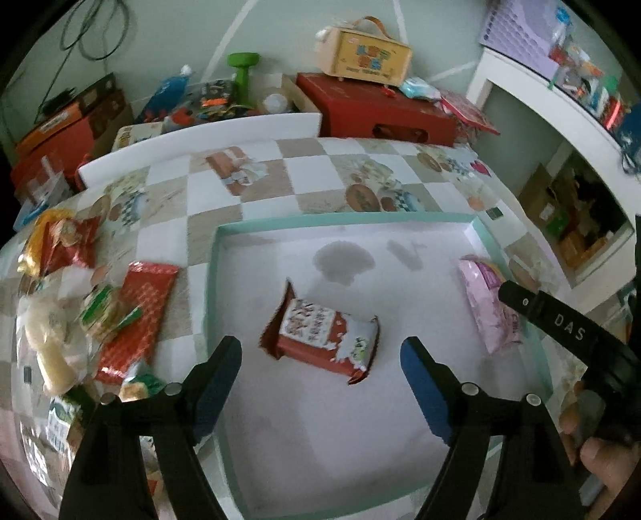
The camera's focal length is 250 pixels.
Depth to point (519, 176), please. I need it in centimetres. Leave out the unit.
107.2

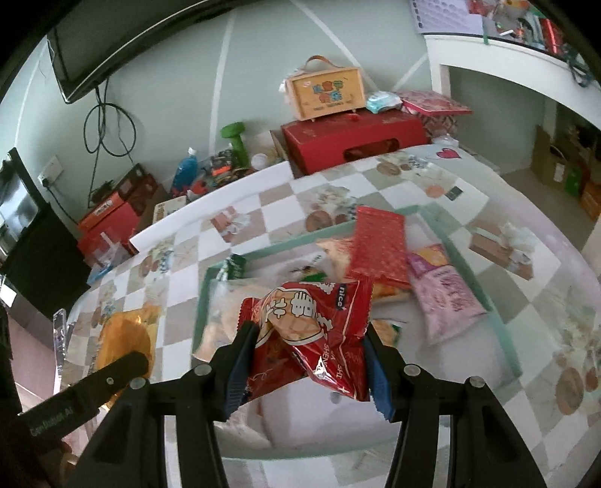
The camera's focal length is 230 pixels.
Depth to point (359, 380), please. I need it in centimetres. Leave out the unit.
8.9

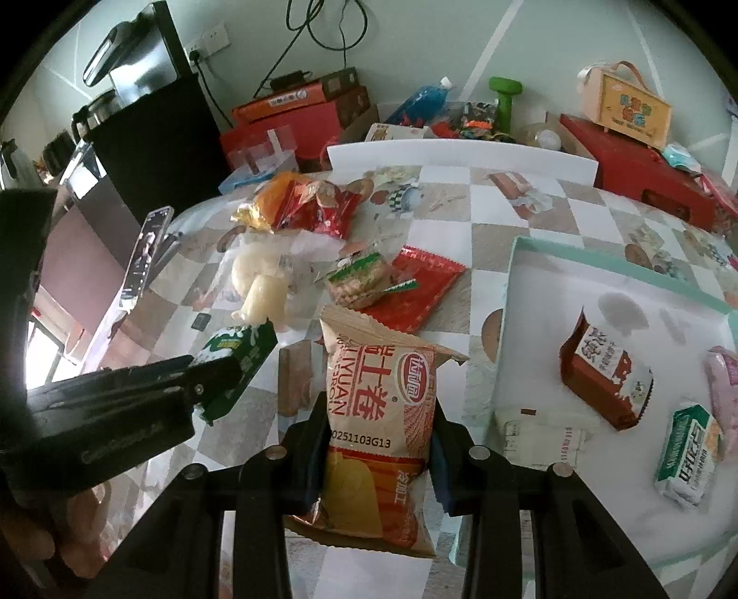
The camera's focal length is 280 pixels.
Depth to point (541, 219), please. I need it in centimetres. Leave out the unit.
24.7

